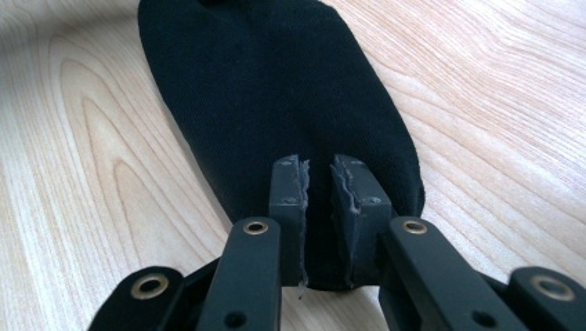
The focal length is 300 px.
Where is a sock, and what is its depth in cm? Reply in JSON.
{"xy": [277, 88], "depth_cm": 12.6}
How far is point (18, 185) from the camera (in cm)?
13.5
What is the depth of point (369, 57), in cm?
14.7
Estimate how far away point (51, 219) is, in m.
0.124
